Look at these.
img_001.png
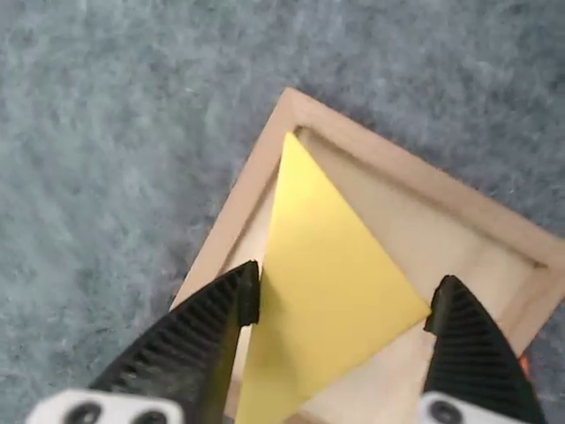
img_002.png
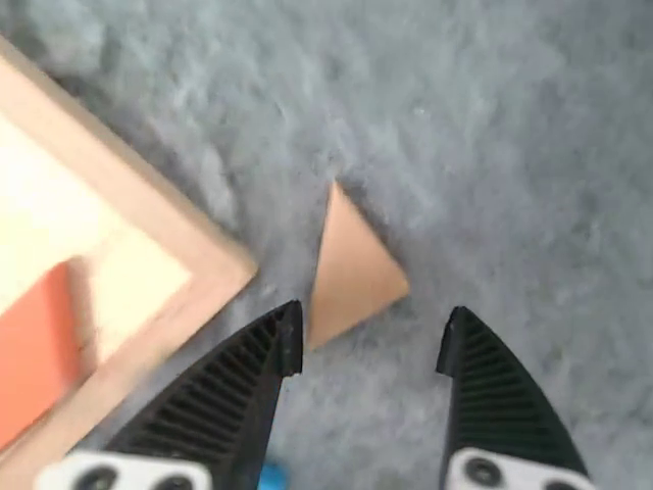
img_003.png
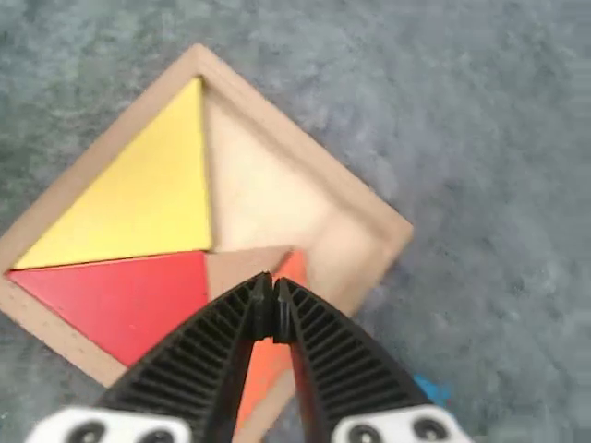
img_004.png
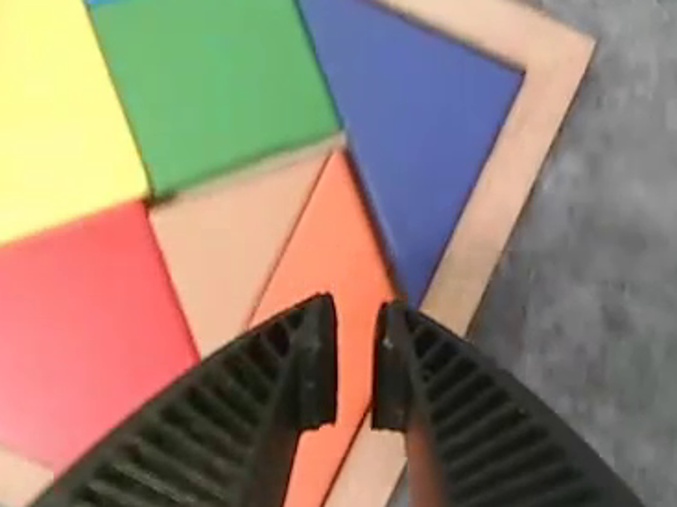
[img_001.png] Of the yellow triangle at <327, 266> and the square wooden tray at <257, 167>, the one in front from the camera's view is the yellow triangle.
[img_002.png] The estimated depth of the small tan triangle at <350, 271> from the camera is 0.119 m.
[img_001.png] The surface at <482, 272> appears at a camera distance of 0.153 m.
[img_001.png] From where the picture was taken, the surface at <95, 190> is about 0.172 m away.
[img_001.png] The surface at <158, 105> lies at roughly 0.160 m from the camera.
